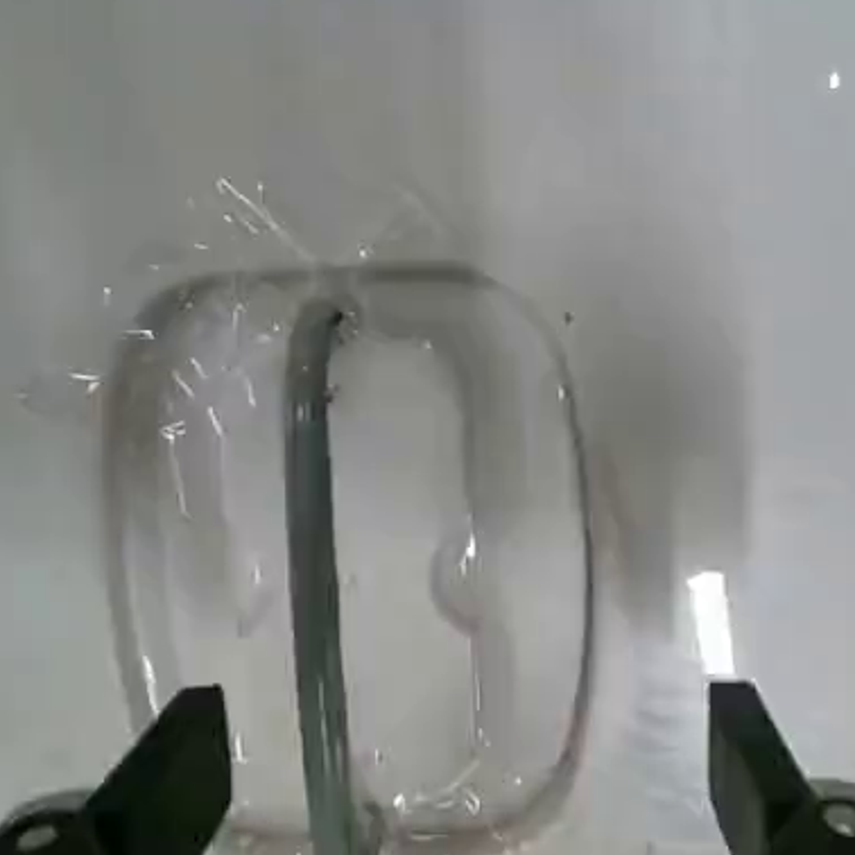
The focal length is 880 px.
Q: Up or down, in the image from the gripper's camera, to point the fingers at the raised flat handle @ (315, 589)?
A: up
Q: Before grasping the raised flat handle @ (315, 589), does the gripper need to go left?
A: yes
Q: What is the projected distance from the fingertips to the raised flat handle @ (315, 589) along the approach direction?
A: 1.8 cm
